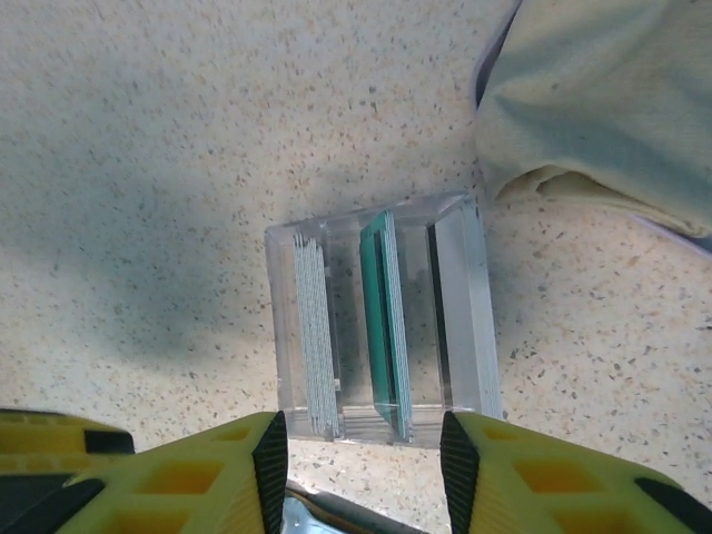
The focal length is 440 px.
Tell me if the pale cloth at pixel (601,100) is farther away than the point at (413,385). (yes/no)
No.

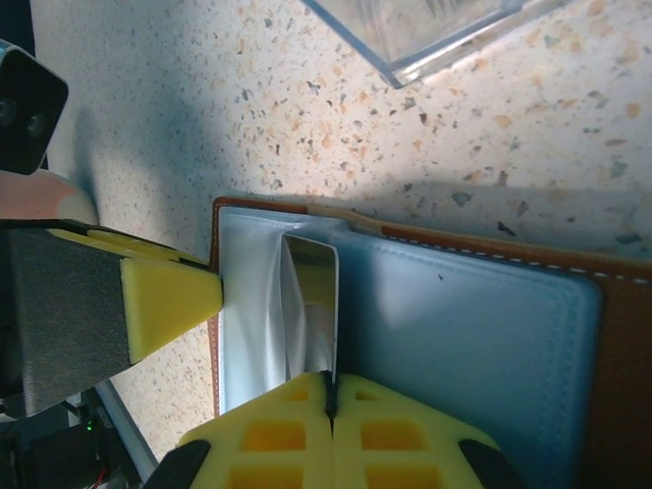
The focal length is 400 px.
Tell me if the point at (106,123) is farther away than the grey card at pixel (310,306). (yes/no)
Yes.

